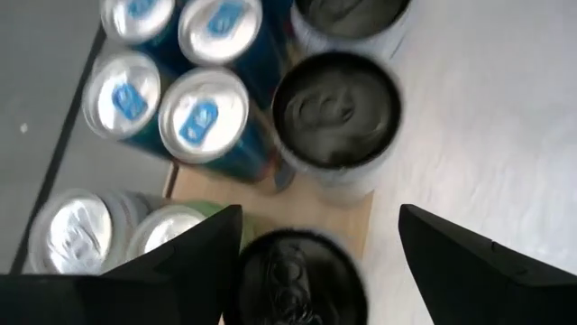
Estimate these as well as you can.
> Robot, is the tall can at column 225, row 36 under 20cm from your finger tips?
yes
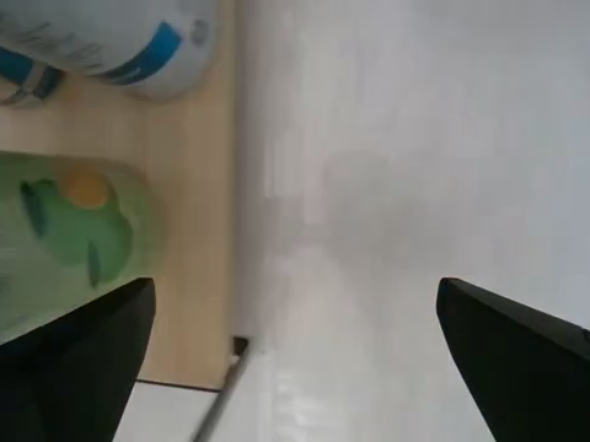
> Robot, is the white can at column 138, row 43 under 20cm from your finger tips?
yes
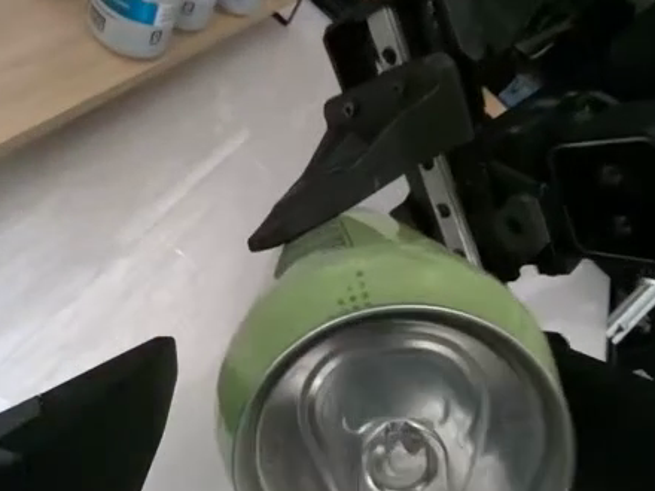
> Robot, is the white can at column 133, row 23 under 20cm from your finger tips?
no
